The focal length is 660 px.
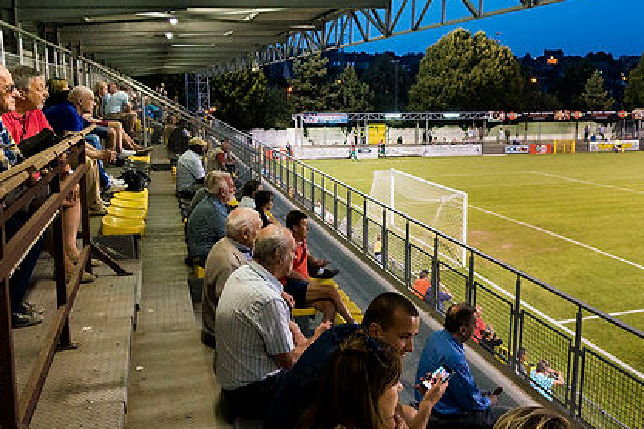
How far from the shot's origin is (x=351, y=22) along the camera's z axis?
48.9 feet

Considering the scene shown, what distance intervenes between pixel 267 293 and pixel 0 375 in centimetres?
134

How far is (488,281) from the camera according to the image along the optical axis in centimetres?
1340

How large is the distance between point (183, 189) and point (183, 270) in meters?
3.05

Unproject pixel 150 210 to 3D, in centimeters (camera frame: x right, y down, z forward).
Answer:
(-253, -6, 1015)

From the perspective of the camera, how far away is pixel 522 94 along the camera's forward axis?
61.6 metres

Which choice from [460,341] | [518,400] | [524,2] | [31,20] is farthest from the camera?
[31,20]

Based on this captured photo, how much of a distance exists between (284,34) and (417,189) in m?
8.03

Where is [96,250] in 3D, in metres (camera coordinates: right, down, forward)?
(-1.74, 0.28, 5.36)

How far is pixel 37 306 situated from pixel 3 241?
2214 millimetres

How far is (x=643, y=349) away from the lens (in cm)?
984

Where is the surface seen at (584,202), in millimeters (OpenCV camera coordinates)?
(10200, -446, 24937)

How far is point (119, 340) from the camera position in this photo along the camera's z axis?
400 cm

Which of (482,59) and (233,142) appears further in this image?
(482,59)

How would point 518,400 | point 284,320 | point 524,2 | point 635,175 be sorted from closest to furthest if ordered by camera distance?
1. point 284,320
2. point 518,400
3. point 524,2
4. point 635,175

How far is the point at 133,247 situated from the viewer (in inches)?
247

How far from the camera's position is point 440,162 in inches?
1654

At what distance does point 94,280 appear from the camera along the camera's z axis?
17.0 ft

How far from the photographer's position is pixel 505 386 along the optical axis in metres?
5.75

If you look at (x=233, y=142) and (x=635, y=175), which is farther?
(x=635, y=175)

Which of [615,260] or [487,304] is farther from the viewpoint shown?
[615,260]

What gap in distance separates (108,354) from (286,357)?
1083 millimetres

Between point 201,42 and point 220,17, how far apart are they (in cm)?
660
